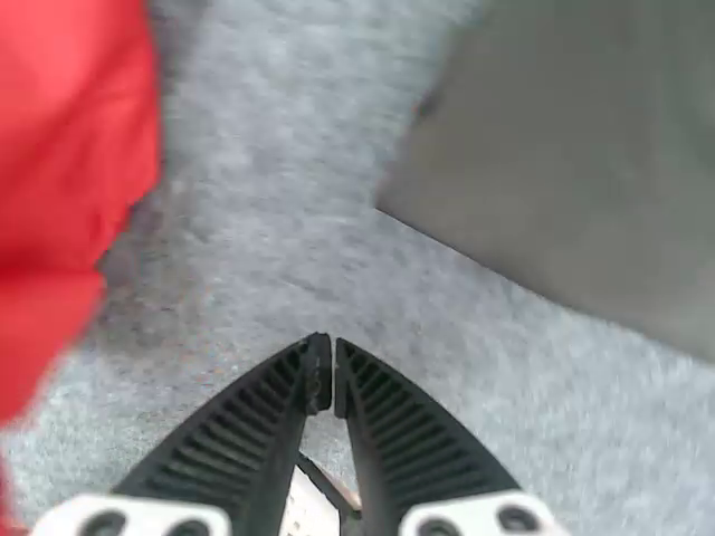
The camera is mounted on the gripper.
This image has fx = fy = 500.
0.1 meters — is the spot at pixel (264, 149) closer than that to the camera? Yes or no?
No.
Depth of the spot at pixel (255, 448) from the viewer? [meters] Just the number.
0.093
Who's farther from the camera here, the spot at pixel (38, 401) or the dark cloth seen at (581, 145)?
spot at pixel (38, 401)
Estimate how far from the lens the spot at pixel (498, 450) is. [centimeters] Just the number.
27.4
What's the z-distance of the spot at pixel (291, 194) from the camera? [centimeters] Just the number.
22.4
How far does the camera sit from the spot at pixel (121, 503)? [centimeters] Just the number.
7.3
